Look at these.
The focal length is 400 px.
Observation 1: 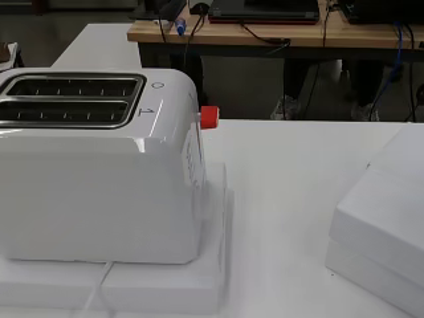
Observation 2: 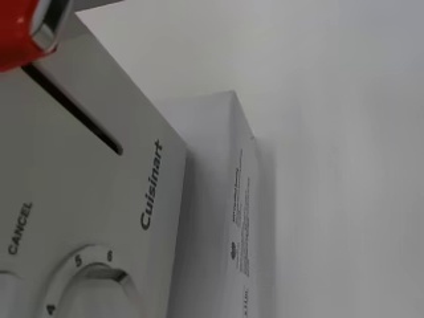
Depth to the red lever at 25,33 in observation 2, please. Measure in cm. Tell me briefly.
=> Around 9.1cm.
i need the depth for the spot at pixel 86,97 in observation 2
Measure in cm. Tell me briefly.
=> Around 14.6cm.
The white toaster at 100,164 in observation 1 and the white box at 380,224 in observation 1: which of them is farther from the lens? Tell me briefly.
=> I think the white box.
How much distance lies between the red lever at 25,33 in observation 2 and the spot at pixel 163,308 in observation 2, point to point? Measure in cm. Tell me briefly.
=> About 13.2cm.
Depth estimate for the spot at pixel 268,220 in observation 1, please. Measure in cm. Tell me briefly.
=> I'd say 59.2cm.
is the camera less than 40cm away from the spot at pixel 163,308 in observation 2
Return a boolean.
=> true
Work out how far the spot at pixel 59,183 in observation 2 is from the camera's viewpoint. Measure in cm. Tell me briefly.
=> 12.7cm from the camera.
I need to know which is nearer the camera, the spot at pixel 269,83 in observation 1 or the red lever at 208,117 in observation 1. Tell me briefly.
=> The red lever at 208,117 in observation 1, I think.
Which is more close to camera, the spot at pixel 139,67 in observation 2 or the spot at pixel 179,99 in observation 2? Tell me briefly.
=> The spot at pixel 179,99 in observation 2, it seems.
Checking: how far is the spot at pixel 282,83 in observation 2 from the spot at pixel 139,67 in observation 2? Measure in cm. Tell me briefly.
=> 13.8cm or so.
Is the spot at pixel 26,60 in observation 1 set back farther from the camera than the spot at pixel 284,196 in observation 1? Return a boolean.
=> true
